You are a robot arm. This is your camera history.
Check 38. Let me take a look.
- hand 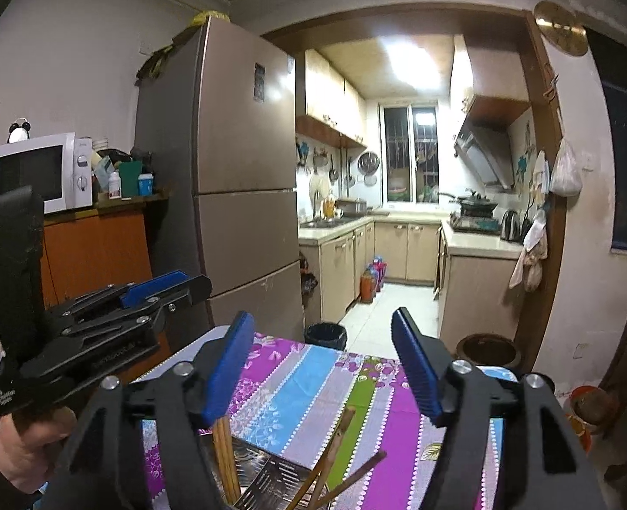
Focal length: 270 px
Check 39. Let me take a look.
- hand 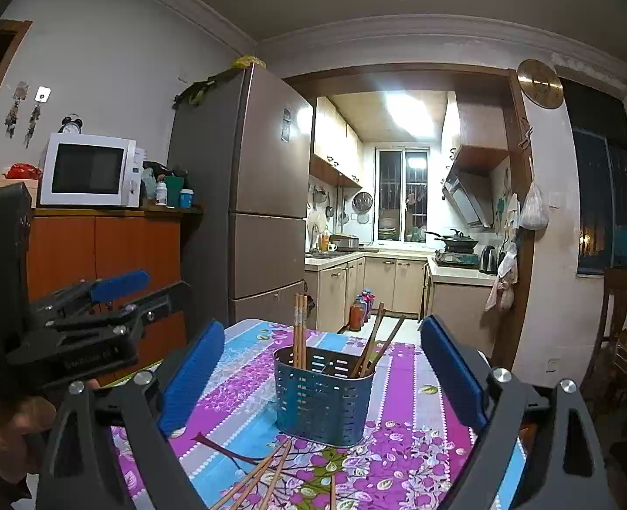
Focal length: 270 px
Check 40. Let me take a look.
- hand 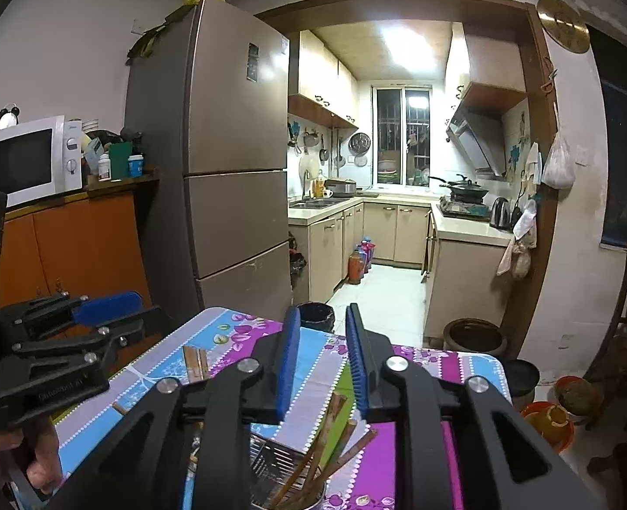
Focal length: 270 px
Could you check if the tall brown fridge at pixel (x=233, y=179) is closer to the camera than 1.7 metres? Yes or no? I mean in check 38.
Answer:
yes
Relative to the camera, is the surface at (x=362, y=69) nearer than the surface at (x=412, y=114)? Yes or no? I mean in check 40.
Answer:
yes
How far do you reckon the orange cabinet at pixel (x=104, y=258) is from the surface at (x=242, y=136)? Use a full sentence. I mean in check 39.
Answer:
The straight-line distance between the orange cabinet at pixel (x=104, y=258) and the surface at (x=242, y=136) is 0.71 metres.
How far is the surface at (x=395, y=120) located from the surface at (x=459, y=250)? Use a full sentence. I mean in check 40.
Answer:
The estimated distance from the surface at (x=459, y=250) to the surface at (x=395, y=120) is 2.40 metres.
